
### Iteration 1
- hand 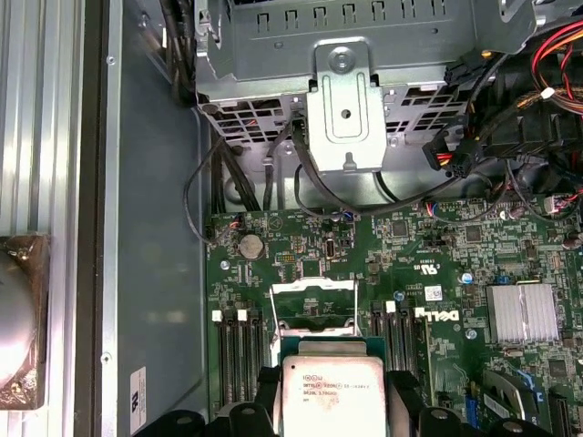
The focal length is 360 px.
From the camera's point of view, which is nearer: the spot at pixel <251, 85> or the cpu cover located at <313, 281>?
The spot at pixel <251, 85> is closer to the camera.

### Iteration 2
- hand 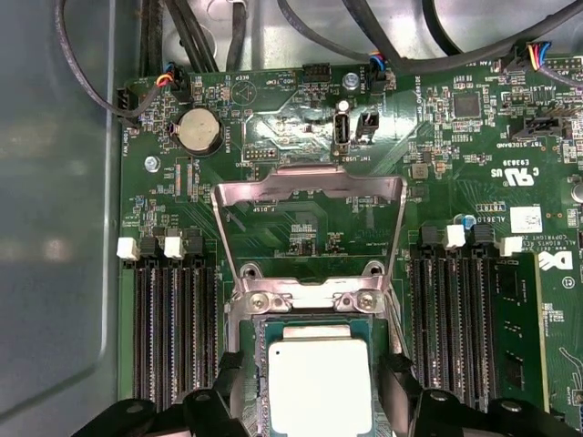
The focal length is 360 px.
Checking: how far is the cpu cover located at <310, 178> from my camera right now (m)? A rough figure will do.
That's 0.16 metres.
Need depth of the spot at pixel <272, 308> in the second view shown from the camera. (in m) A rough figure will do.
It's roughly 0.16 metres from the lens.

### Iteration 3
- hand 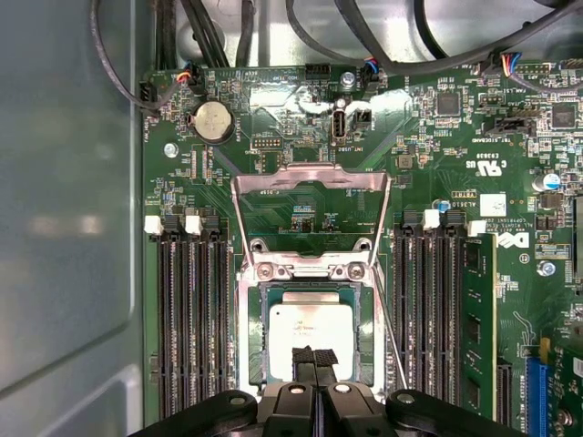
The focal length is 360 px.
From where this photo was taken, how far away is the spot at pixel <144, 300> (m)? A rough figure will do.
The camera is 0.19 metres from the spot at pixel <144, 300>.
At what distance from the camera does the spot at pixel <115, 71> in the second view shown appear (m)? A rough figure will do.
I'd say 0.17 metres.
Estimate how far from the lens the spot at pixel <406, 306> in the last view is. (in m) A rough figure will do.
That's 0.18 metres.
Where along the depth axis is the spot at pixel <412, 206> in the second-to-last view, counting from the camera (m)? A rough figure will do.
Maybe 0.16 metres.
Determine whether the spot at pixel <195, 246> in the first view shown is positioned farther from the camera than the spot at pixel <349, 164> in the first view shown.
yes
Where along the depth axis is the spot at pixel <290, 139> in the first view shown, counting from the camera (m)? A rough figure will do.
The camera is 0.31 metres from the spot at pixel <290, 139> in the first view shown.
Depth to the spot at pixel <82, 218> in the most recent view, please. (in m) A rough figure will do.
Roughly 0.15 metres from the viewpoint.
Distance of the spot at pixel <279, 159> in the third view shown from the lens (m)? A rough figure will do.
Around 0.19 metres.
